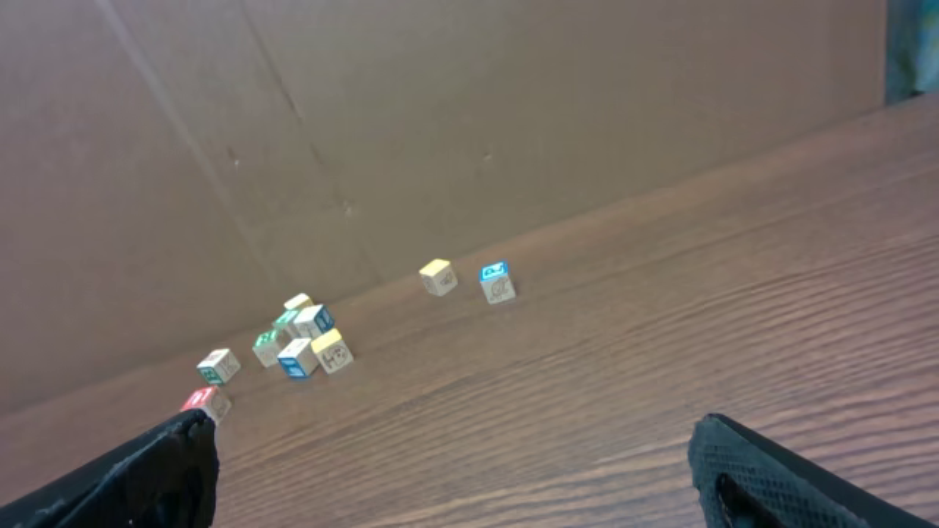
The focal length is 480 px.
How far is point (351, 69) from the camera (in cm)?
54.4
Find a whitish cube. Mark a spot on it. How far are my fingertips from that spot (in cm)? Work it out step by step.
Where the fingertips would meet: pixel (464, 436), depth: about 9.5 cm
Whitish cube: pixel (493, 273), depth: about 49.5 cm
Forward = object depth - fingertip depth = 49.5 - 9.5 = 40.0 cm
Right of the fingertips: about 2.9 cm
Down from the fingertips: about -2.3 cm
Straight-line distance = sqrt(forward^2 + right^2 + down^2) = sqrt(40.0^2 + 2.9^2 + (-2.3)^2) = 40.2 cm
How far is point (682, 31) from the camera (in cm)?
52.6
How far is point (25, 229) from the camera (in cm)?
64.4
